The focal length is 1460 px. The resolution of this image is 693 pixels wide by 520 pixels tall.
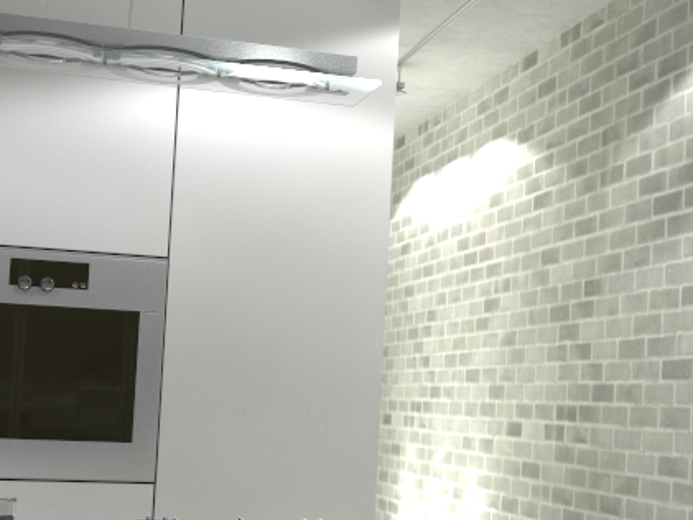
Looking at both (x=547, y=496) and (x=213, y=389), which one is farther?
(x=547, y=496)

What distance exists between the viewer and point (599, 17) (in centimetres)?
609

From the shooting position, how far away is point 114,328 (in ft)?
15.1

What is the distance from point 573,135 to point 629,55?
0.62 meters

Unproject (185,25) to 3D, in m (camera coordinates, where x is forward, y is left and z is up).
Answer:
(4.73, 0.50, 0.74)

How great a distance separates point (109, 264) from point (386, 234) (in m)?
0.88

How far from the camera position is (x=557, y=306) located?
6.33m

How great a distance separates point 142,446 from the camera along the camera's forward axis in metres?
4.58

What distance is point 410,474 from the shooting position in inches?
334

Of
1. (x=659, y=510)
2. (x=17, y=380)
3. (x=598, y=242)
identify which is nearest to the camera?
(x=17, y=380)

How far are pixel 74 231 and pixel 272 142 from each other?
2.22 ft

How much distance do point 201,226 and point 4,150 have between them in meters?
0.62

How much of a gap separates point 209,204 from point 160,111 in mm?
328

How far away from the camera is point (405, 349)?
881cm

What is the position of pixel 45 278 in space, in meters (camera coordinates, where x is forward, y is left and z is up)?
(4.54, 0.90, -0.06)

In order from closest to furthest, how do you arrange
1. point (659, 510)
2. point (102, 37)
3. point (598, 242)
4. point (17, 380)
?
point (102, 37) → point (17, 380) → point (659, 510) → point (598, 242)

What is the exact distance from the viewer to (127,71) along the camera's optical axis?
3.50 meters

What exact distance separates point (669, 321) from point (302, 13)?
1698mm

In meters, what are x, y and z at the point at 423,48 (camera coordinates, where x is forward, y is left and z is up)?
(7.02, -0.37, 1.01)

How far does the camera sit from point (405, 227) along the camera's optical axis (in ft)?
29.6

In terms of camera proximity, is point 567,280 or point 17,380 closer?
point 17,380

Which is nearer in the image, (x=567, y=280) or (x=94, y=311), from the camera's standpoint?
(x=94, y=311)

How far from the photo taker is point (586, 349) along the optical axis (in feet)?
19.5
